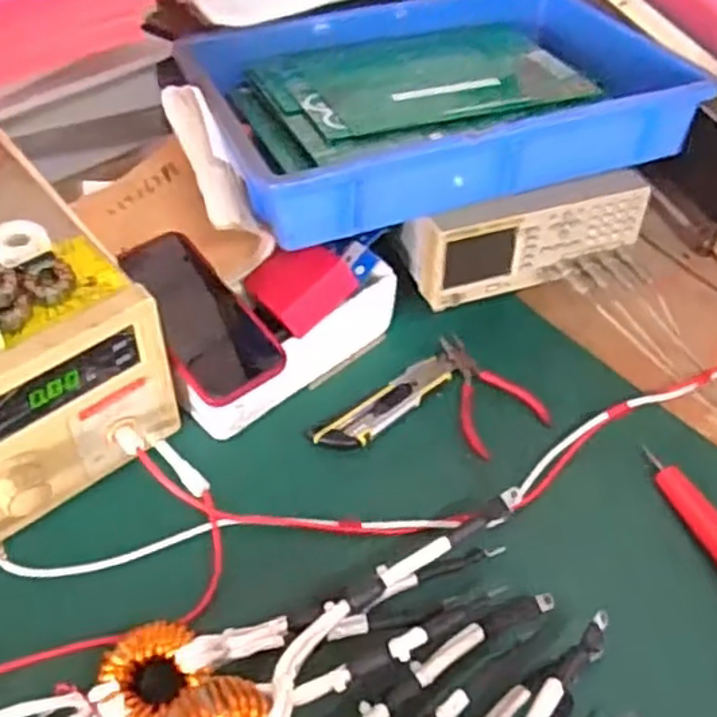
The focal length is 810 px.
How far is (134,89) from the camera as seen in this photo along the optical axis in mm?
791

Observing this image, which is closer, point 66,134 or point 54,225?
point 54,225

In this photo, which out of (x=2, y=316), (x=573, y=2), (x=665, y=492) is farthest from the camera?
(x=573, y=2)

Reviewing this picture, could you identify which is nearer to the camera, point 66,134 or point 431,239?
point 431,239

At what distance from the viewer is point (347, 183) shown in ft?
2.037

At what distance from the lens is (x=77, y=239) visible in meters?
0.592

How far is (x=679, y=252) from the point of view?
0.869 m

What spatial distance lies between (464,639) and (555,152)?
406 millimetres

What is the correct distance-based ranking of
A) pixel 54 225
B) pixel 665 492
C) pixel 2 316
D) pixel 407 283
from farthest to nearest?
pixel 407 283 → pixel 665 492 → pixel 54 225 → pixel 2 316

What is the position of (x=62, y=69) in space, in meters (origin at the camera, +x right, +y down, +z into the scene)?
(-0.264, -0.258, 0.732)

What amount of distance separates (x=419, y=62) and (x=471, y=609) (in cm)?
51.7

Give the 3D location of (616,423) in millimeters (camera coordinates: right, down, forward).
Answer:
(228, 58, 712)

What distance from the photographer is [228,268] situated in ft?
2.275

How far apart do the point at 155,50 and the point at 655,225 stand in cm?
54.3

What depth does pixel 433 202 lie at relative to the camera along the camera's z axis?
67.3cm

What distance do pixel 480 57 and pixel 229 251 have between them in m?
0.342

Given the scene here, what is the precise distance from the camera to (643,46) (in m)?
0.798

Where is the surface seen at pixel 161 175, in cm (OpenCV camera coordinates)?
(-17.6, -16.3, 73.0)

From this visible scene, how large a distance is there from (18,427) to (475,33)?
0.609m

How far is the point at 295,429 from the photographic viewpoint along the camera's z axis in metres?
0.702

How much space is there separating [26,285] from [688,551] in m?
0.535

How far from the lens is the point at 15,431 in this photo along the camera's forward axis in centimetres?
54.6

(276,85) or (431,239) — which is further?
(276,85)
